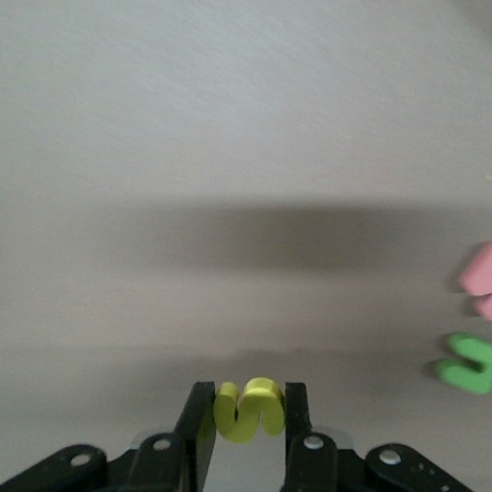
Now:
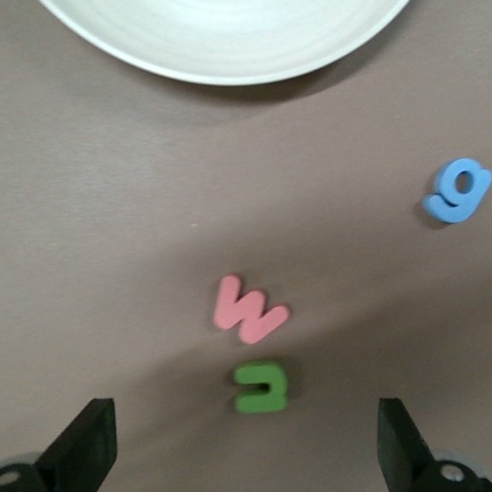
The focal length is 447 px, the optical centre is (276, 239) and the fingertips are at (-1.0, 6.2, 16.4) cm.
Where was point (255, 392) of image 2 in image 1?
[467, 367]
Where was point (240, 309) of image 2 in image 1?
out of view
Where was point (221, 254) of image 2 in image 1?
out of view
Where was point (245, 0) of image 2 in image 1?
out of view
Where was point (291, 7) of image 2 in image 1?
out of view
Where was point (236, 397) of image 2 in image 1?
[445, 362]
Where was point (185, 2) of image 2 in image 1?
out of view
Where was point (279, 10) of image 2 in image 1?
out of view
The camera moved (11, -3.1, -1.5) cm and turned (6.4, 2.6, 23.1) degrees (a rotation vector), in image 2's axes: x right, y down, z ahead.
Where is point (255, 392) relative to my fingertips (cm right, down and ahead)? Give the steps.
In image 1: (467, 367)
Lens distortion: small
Corrected for the turn = (467, 367) rotated by (-6.4, -2.6, -23.1) degrees = (494, 335)
Parallax in x = 494 - 255 = 239 px
Pixels from centre = 494 - 276 = 218 px
Depth = (focal length * move right - pixels from centre * move ahead) / parallax = (447 * 11 - 218 * (-1.5)) / 239 = (4917 - (-327)) / 239 = 5244 / 239 = 21.9 cm
Right of the camera = (x - centre x) * depth / focal length = (255 - 276) * 21.9 / 447 = -1.0 cm
Down from the camera = (y - centre y) * depth / focal length = (392 - 239) * 21.9 / 447 = 7.5 cm
From the fingertips = (right, down, depth) - fingertips = (-1.0, 7.5, 21.9) - (-1.0, 6.2, 16.4) = (0.0, 1.3, 5.5) cm
Between the fingers? no
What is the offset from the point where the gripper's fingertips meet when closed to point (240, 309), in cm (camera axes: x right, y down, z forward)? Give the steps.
In image 1: out of view, so can't triangulate
Depth by eye: about 21.0 cm
Right of the camera = (x - centre x) * depth / focal length = (240 - 276) * 21.0 / 447 = -1.7 cm
Down from the camera = (y - centre y) * depth / focal length = (309 - 239) * 21.0 / 447 = 3.3 cm
From the fingertips = (right, down, depth) - fingertips = (-1.7, 3.3, 21.0) - (-1.0, 6.2, 16.4) = (-0.7, -2.9, 4.6) cm
Between the fingers? no
